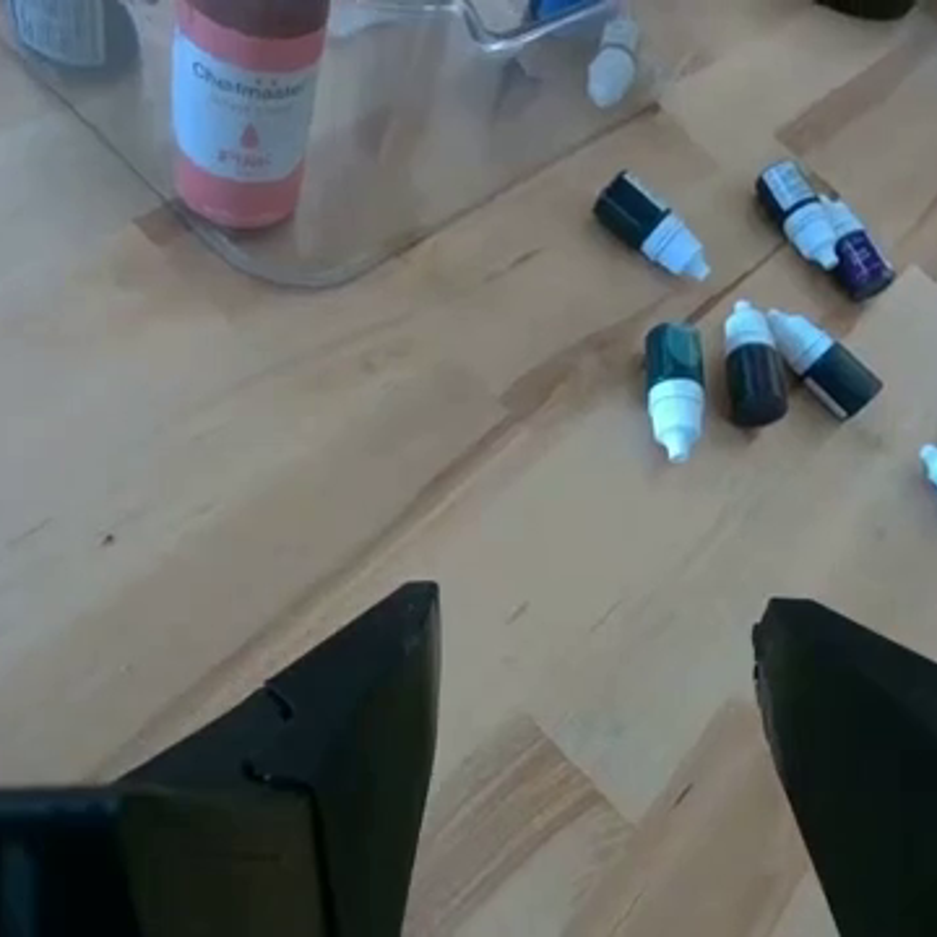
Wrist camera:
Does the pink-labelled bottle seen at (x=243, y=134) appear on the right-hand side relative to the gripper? no
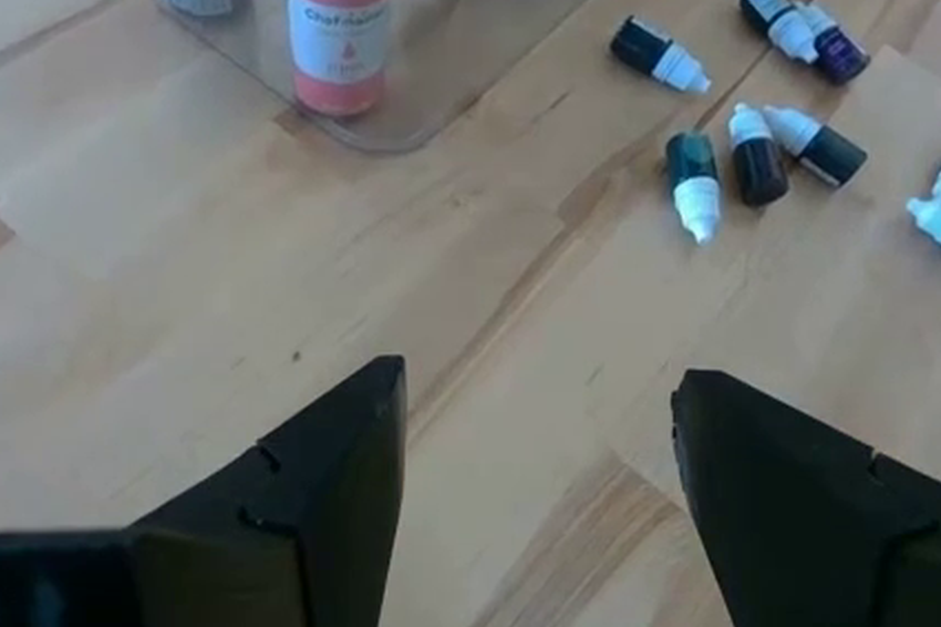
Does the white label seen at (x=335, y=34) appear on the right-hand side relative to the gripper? no
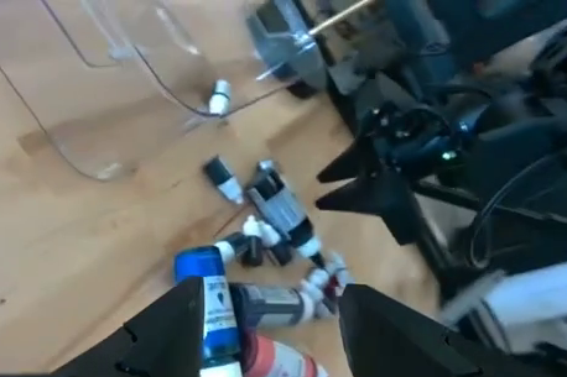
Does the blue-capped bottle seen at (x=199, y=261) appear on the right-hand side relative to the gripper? no
